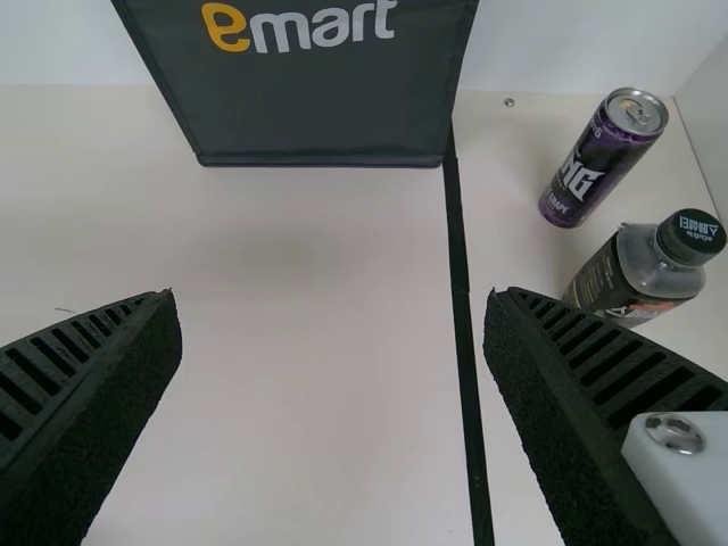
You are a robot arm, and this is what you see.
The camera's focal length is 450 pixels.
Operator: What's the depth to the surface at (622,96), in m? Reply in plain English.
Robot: The surface at (622,96) appears at a camera distance of 0.390 m.
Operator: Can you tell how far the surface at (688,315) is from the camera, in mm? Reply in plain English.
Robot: The estimated depth of the surface at (688,315) from the camera is 463 mm.
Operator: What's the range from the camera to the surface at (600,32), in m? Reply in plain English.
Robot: From the viewpoint of this photo, the surface at (600,32) is 0.520 m away.
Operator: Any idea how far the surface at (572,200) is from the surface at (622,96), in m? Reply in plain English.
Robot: The estimated distance from the surface at (622,96) to the surface at (572,200) is 0.109 m.
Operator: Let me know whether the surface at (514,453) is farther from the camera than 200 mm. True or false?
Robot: True.
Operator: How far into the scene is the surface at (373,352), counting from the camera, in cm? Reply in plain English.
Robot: The distance between the lens and the surface at (373,352) is 44.0 cm.
